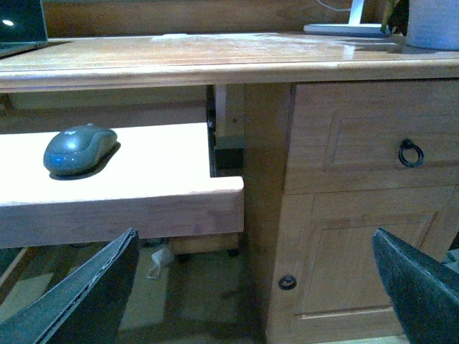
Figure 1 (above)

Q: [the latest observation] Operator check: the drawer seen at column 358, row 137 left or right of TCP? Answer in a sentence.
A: For alignment with the drawer seen at column 358, row 137, the direction of travel is right.
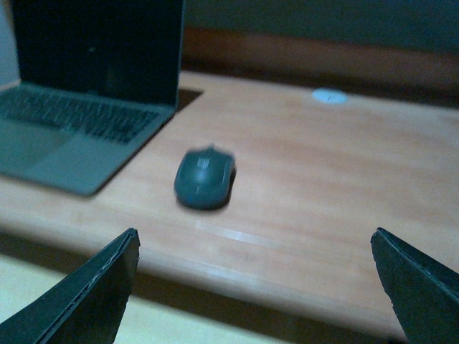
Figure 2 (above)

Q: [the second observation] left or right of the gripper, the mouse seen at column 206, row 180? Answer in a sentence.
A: Relative to the end effector, the mouse seen at column 206, row 180 falls on the left.
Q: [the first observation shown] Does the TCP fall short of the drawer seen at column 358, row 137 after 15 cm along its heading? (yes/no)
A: yes
